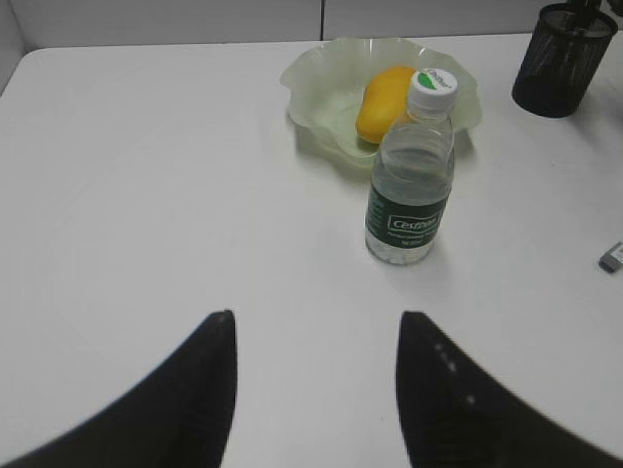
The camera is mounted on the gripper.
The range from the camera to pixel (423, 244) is 423mm.
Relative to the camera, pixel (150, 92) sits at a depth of 600mm.
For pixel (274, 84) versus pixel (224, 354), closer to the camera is pixel (224, 354).
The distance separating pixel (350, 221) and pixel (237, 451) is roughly 222mm.
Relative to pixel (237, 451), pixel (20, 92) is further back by 255mm.
